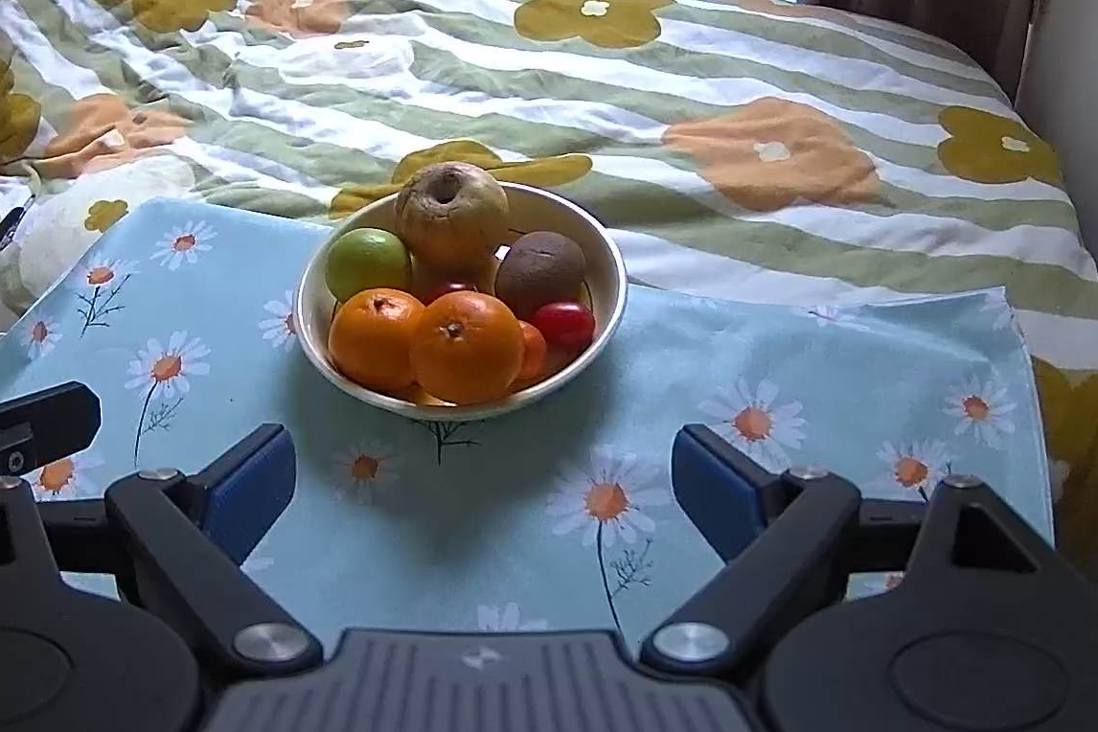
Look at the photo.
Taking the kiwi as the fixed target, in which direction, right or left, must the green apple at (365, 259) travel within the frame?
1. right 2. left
1. right
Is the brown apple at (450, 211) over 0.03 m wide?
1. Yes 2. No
1. Yes
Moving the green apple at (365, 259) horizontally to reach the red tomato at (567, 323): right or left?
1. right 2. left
1. right
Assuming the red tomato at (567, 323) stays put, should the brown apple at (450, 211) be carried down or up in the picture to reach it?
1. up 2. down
2. down
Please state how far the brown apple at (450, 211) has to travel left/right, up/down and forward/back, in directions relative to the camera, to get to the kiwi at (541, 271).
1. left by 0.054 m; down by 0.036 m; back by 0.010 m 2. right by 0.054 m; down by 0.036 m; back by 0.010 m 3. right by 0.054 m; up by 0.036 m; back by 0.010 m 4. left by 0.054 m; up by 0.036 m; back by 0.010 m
2. right by 0.054 m; down by 0.036 m; back by 0.010 m
